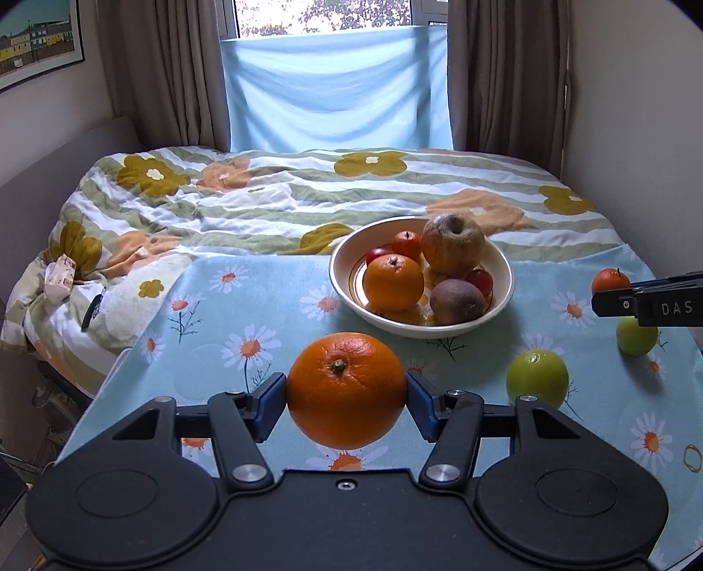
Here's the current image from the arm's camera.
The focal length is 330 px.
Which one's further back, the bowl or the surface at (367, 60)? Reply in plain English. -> That's the surface at (367, 60).
